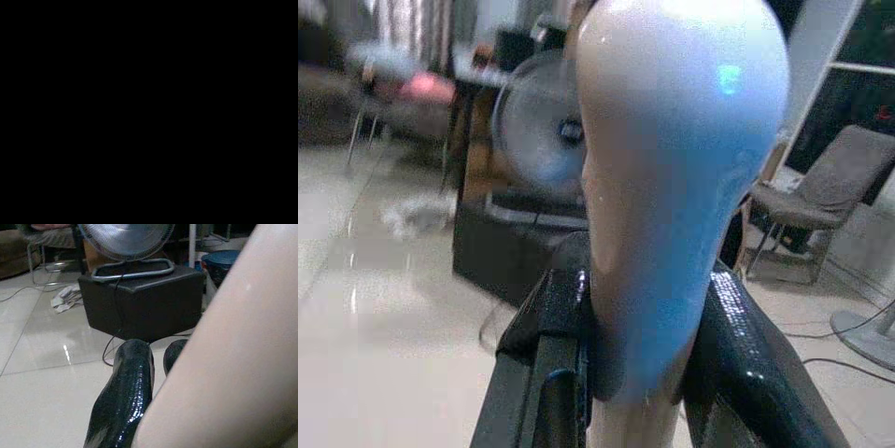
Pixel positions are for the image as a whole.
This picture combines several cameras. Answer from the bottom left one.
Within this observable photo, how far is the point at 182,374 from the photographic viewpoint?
0.069m

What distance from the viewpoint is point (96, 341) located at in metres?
1.188

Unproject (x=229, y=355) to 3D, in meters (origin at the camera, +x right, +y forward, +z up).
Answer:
(0.018, 0.057, -0.004)

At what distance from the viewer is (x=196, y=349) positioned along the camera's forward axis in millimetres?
65

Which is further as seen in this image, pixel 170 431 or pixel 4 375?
pixel 4 375

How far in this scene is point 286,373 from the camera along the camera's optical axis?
0.168ft

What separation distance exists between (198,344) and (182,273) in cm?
105.2

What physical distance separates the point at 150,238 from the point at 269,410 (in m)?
1.077

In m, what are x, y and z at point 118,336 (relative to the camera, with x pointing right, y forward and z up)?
(-0.146, 1.189, -0.001)

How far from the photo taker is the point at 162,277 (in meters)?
1.058

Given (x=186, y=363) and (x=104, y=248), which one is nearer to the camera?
(x=186, y=363)

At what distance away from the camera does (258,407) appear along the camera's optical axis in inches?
2.25

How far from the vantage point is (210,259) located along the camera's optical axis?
122.7 centimetres

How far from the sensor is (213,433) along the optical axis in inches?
2.50

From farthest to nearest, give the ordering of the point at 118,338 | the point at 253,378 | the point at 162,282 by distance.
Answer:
1. the point at 118,338
2. the point at 162,282
3. the point at 253,378

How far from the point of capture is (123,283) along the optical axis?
1.039 metres

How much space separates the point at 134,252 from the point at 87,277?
9.73 inches

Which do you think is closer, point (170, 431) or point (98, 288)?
point (170, 431)

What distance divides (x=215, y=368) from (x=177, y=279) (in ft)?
3.353

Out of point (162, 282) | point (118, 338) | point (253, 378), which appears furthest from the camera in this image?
point (118, 338)

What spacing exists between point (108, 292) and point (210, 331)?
41.07 inches

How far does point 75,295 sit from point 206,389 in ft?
5.043

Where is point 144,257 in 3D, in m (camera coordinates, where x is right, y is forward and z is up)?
(-0.020, 1.088, 0.342)
